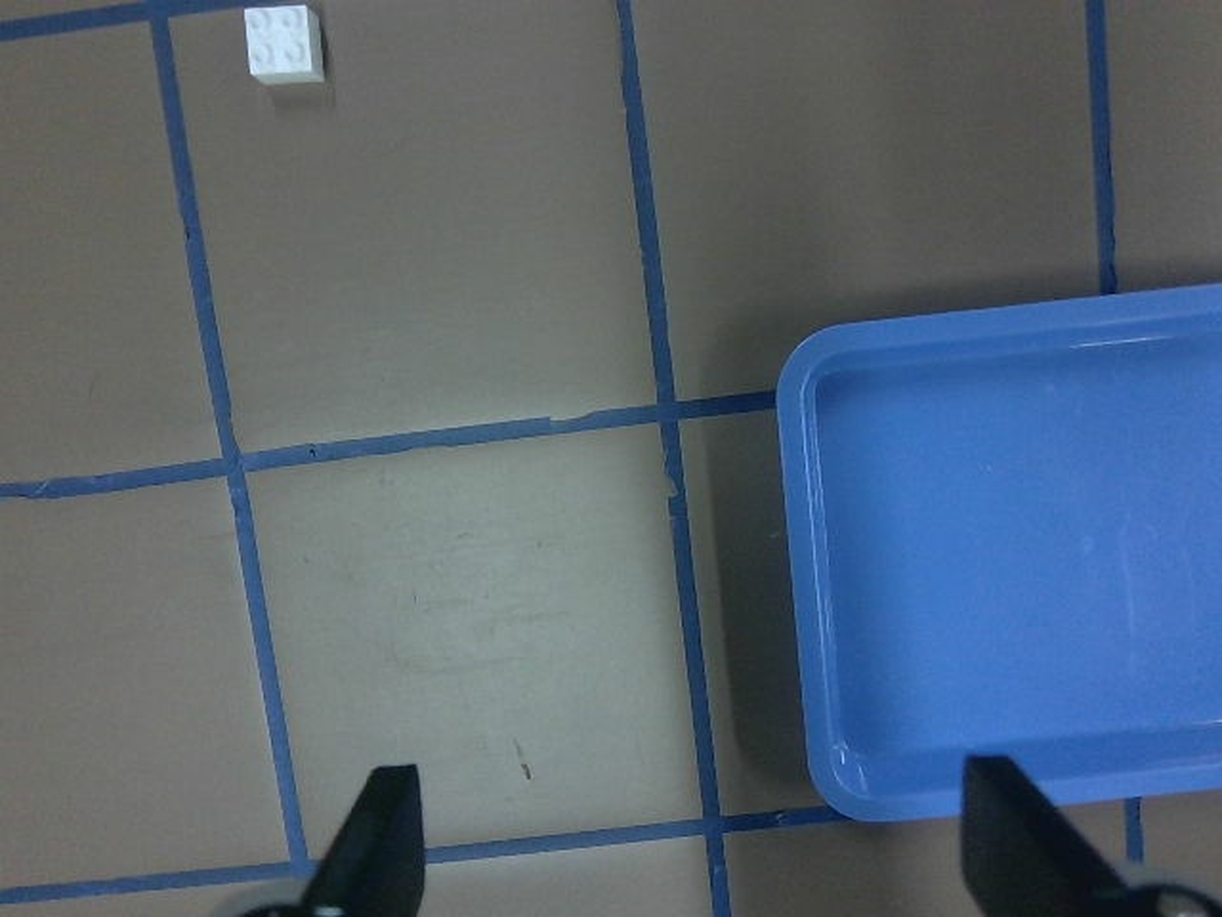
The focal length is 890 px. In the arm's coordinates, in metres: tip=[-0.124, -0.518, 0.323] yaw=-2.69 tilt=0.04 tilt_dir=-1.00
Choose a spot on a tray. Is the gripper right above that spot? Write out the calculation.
Tray: pixel (1003, 472)
Going straight down, the gripper lands at: (646, 520)
Gap right in the image ≈ 0.194 m
Gap up in the image ≈ 0.022 m
Image right, in the arm's axes = (cos(yaw), sin(yaw)) = (cos(-2.69), sin(-2.69)) = (-0.900, -0.436)
Image up, in the arm's axes = (-sin(yaw), cos(yaw)) = (0.436, -0.900)
Move = gap right · image right + gap up · image up = 0.194 · (-0.900, -0.436) + 0.022 · (0.436, -0.900) = (-0.165, -0.104) m
New position = tip + move = (-0.124, -0.518) + (-0.165, -0.104) = (-0.289, -0.622) m
Distance to move = √((-0.165)² + (-0.104)²) = 0.195 m
Lined up (within 0.02 m)? 0.195 ≥ 0.02, so no
